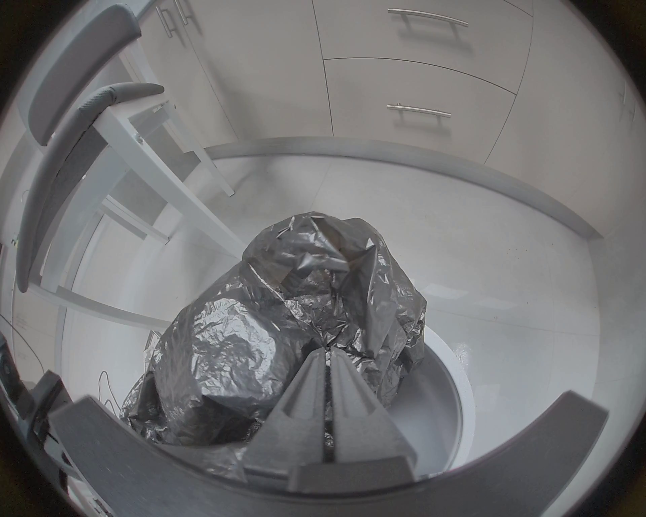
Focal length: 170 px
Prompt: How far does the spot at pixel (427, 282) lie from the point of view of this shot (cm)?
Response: 36.0cm.

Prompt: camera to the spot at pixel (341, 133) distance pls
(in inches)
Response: 17.5in.

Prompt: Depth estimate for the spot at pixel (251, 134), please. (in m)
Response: 0.518m.

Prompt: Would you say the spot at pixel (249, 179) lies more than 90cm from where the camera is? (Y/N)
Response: N.

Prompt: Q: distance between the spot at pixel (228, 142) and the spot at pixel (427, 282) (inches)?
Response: 33.0in.

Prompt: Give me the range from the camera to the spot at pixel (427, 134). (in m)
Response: 0.355m.

